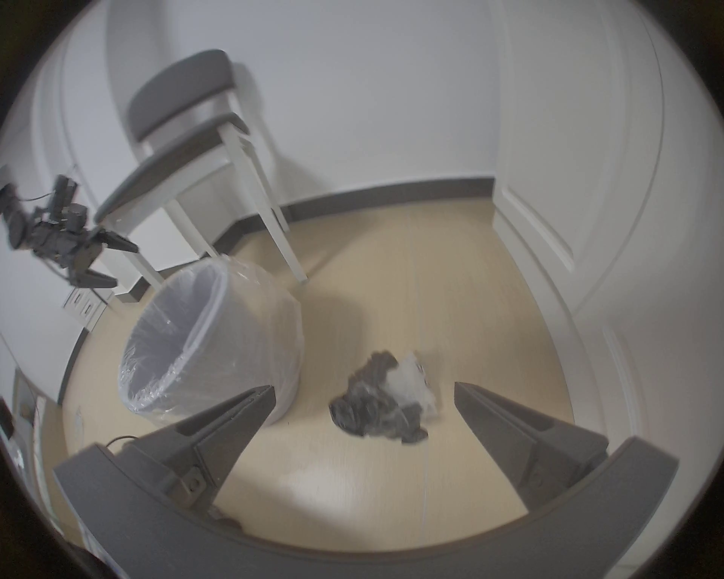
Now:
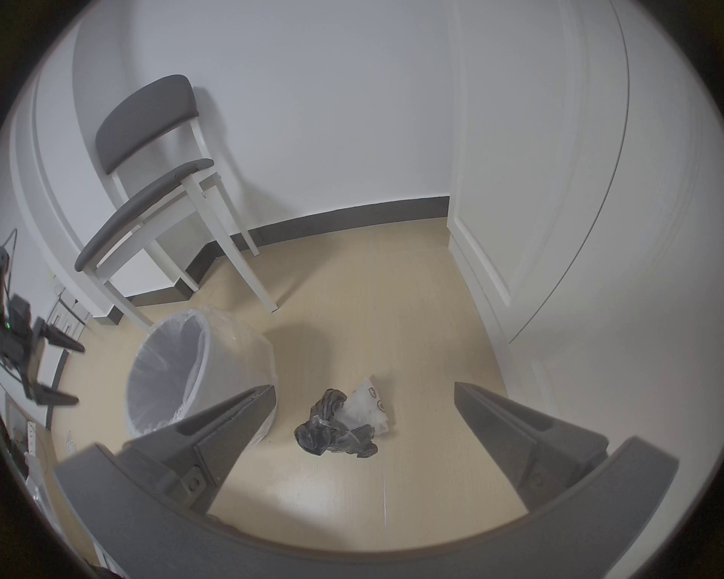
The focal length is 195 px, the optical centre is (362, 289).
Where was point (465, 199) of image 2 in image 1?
[513, 169]
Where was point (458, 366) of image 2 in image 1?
[512, 346]
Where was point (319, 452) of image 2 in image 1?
[361, 433]
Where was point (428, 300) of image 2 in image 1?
[475, 275]
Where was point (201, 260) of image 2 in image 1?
[228, 237]
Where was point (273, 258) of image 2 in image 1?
[304, 233]
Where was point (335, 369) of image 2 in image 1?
[371, 343]
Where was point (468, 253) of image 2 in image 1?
[519, 224]
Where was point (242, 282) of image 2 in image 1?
[271, 255]
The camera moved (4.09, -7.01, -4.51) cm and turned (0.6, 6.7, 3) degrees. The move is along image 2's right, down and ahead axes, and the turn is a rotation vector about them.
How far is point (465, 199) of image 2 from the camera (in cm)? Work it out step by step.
In image 1: (513, 169)
Lens distortion: too large to triangulate
Depth ≈ 40.2 cm
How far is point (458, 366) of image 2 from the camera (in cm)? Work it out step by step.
In image 1: (512, 346)
Lens distortion: too large to triangulate
Depth ≈ 37.6 cm
